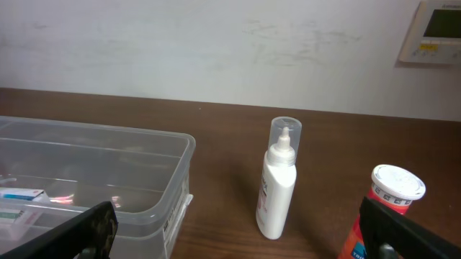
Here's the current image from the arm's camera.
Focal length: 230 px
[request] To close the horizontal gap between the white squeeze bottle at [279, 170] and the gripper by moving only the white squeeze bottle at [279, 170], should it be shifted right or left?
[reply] left
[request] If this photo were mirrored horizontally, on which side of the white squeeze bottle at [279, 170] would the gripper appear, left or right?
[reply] right
